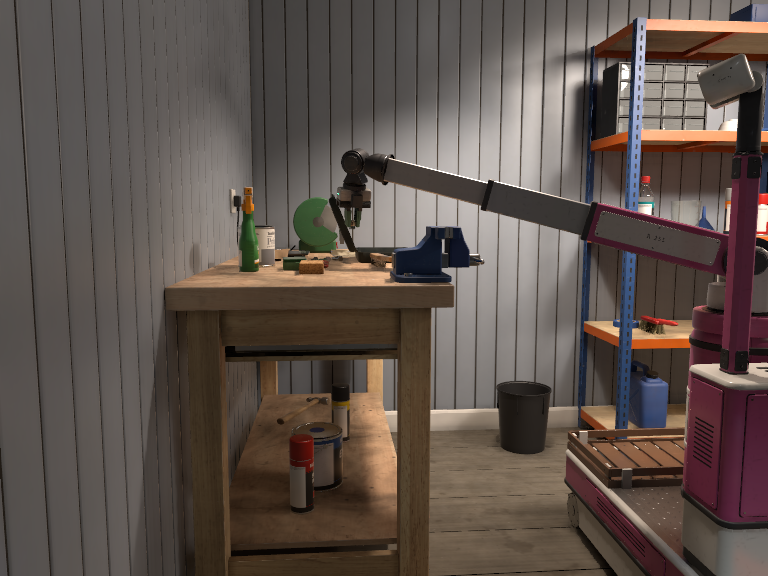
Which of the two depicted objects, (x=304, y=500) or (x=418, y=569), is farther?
(x=304, y=500)

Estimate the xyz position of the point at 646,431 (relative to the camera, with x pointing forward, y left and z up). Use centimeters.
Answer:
(216.2, -89.4, -48.9)

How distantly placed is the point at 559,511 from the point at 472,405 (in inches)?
35.15

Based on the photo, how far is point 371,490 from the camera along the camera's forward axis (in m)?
1.82

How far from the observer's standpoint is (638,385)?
2.78 m

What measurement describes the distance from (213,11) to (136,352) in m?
1.25

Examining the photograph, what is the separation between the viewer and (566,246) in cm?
302.2

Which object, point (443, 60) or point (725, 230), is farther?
point (443, 60)

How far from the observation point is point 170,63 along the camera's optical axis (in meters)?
1.42

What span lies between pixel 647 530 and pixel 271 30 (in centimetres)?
241.7

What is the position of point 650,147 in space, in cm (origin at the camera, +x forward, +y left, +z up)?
(299.3, -125.6, 66.2)

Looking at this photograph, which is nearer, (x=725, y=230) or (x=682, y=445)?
(x=682, y=445)

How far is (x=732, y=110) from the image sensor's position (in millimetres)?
3013

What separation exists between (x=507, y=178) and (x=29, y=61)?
7.994 feet

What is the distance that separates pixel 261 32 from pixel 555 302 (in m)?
1.83

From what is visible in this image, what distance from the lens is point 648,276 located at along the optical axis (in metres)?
3.07

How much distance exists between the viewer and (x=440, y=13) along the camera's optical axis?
2852 mm

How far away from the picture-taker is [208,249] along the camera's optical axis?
6.020 ft

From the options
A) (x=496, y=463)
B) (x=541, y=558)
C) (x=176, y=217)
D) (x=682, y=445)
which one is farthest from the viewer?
(x=496, y=463)

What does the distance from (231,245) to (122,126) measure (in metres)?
1.18

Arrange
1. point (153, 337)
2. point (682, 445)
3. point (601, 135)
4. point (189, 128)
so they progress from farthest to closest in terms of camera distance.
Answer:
point (601, 135)
point (682, 445)
point (189, 128)
point (153, 337)

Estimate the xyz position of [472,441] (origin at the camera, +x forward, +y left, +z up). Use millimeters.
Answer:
(2915, -406, -705)

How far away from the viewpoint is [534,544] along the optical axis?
2004 millimetres
